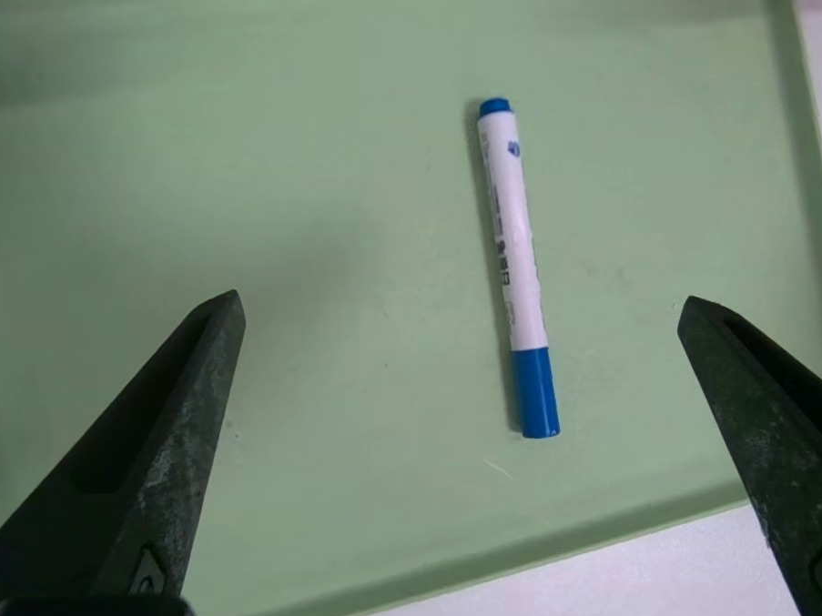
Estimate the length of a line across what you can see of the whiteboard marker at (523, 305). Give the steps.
True size ≈ 14.3 cm
Edge pixels: (493, 98), (542, 437)
Size in the image = √((542 - 493)² + (437 - 98)²) = 343 px
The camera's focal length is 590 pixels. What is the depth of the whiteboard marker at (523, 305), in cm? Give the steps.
Distance = focal length · true size / size in the image = 590 · 14.3 / 343 = 24.6 cm
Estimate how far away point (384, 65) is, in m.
0.252
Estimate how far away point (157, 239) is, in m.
0.235
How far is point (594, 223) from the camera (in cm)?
26.8
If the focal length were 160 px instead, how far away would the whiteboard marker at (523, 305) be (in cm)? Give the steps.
Distance = focal length · true size / size in the image = 160 · 14.3 / 343 = 6.7 cm
